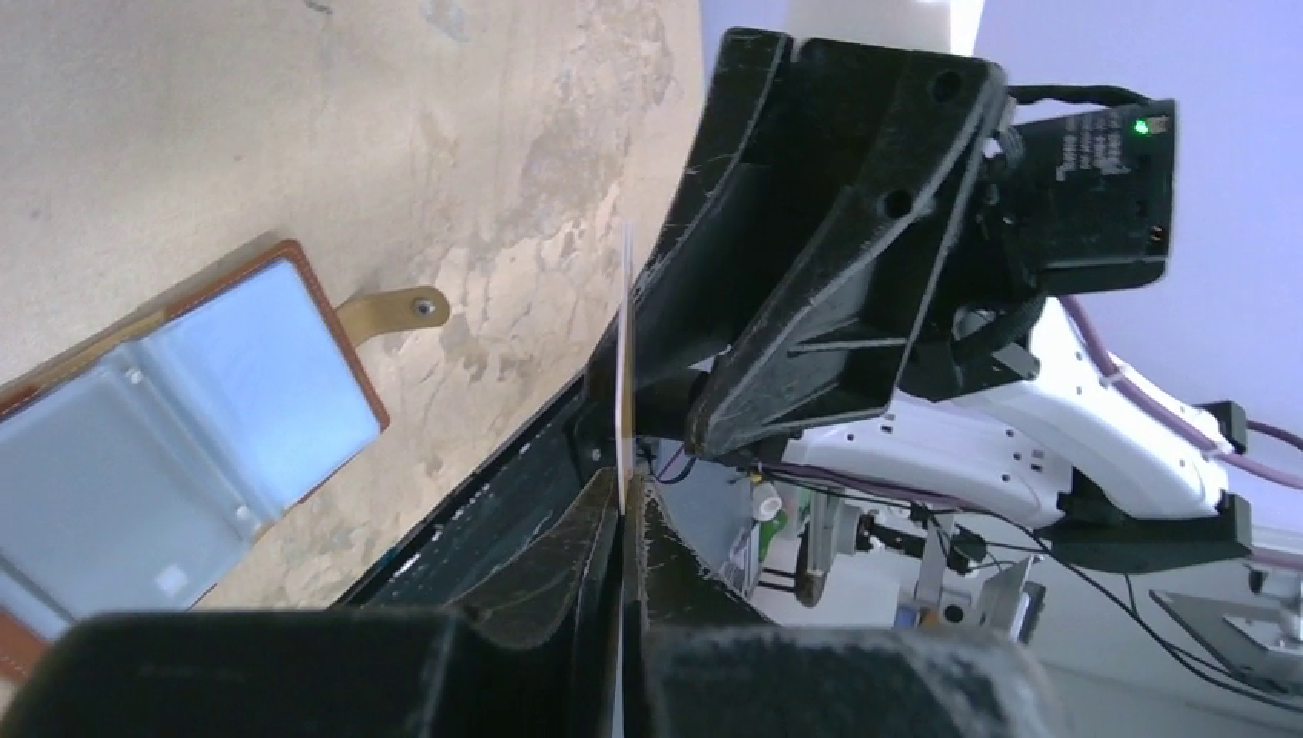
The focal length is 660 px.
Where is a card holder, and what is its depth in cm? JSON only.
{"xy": [183, 426], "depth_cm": 24.2}
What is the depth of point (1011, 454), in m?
0.463
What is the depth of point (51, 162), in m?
0.204
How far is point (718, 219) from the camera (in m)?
0.192
